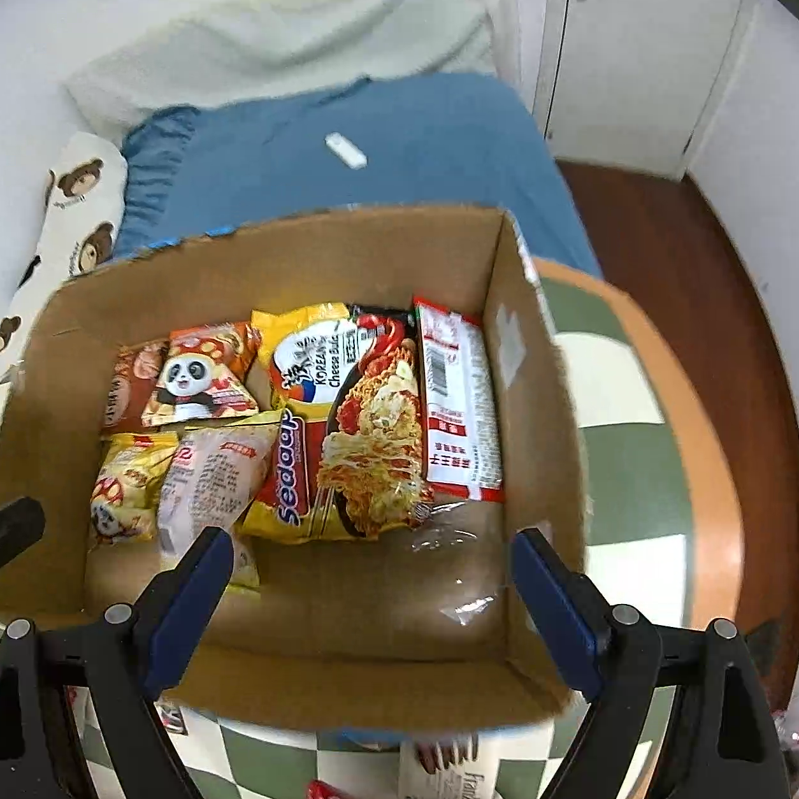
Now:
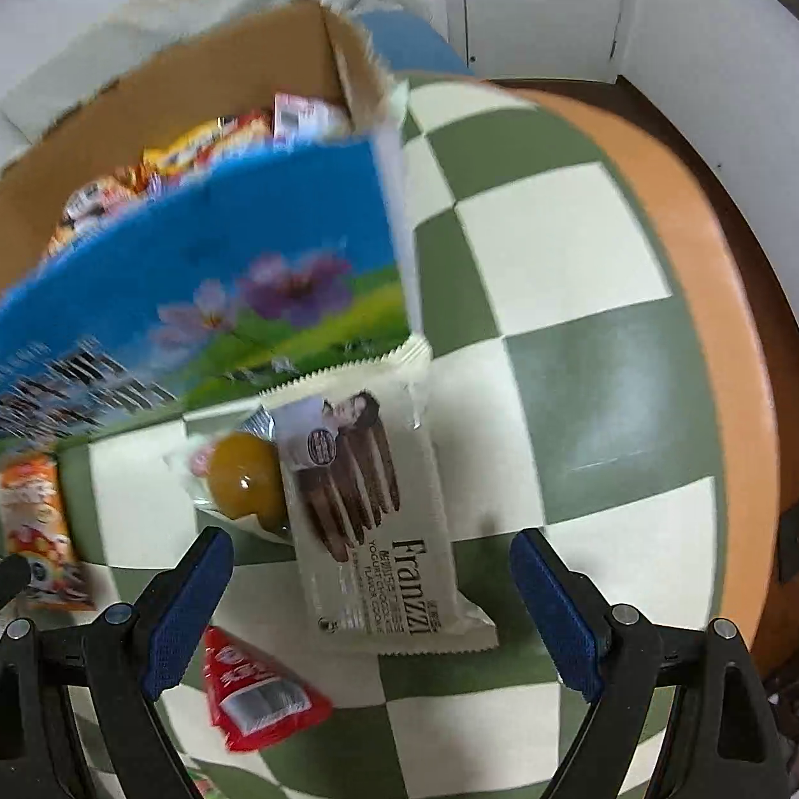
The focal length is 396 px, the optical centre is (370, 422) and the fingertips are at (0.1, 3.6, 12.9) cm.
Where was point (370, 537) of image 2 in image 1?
[453, 768]
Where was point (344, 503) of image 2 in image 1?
[441, 749]
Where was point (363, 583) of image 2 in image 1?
[441, 786]
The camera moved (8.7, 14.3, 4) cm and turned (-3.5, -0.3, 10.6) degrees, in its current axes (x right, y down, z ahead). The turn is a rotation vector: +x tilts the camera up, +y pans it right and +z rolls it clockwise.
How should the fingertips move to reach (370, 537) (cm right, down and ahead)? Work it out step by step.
In image 1: (453, 768)
Lens distortion: too large to triangulate
Depth ≈ 13.5 cm
Right of the camera = (x - centre x) * depth / focal length = (370 - 370) * 13.5 / 396 = 0.0 cm
Down from the camera = (y - centre y) * depth / focal length = (537 - 422) * 13.5 / 396 = 3.9 cm
From the fingertips = (right, down, depth) - fingertips = (0.0, 3.9, 13.5) - (0.1, 3.6, 12.9) = (-0.1, 0.3, 0.6) cm
Would the fingertips close on that exact spot? yes
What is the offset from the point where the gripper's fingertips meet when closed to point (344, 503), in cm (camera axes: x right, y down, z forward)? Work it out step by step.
In image 1: (441, 749)
Lens distortion: too large to triangulate
Depth ≈ 13.9 cm
Right of the camera = (x - centre x) * depth / focal length = (344 - 370) * 13.9 / 396 = -0.9 cm
Down from the camera = (y - centre y) * depth / focal length = (503 - 422) * 13.9 / 396 = 2.8 cm
From the fingertips = (right, down, depth) - fingertips = (-0.9, 2.8, 13.9) - (0.1, 3.6, 12.9) = (-1.0, -0.8, 1.0) cm
Would the fingertips close on that exact spot? maybe
